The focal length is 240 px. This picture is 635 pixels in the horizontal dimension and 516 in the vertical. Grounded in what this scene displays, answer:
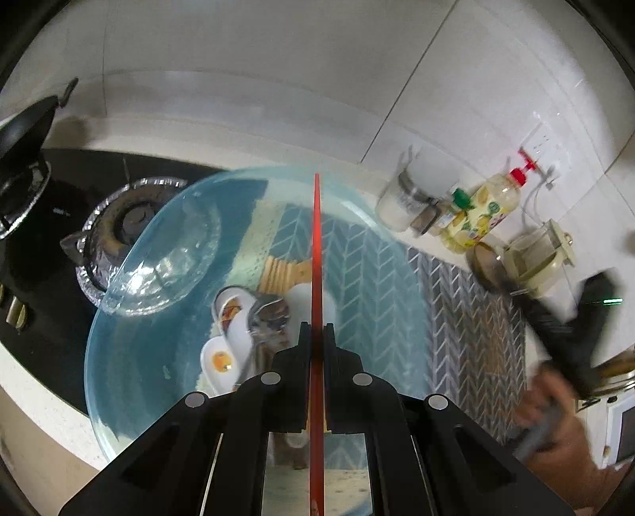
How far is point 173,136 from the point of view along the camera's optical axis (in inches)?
15.19

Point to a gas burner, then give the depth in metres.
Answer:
(118,226), 0.240 metres

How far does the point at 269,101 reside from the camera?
349mm

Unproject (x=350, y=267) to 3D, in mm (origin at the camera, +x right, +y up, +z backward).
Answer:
(50, 0, -359)

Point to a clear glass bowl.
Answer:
[166, 254]

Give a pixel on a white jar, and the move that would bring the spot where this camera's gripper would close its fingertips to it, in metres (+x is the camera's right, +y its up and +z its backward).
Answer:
[401, 202], offset (0.148, 0.148, -0.265)

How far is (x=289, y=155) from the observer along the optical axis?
0.429 metres

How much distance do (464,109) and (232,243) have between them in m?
0.444

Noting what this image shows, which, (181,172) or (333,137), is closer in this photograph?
(181,172)

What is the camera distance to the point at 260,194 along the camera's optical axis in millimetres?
363

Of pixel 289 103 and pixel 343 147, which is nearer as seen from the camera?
pixel 289 103

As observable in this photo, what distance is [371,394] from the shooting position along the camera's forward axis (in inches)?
2.79

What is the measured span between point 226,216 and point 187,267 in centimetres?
9.5

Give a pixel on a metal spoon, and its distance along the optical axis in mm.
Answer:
[272,313], 230 mm

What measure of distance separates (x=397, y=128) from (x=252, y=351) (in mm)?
415

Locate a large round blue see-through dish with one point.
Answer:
(377,278)

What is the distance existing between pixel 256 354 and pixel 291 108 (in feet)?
1.271

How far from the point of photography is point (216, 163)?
0.388 metres

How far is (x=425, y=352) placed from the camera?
32.6 centimetres

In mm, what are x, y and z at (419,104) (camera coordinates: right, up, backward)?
(175, 276, -319)

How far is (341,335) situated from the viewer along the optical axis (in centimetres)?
30.0

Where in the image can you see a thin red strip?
[316,246]

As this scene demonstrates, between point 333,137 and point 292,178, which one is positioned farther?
point 333,137
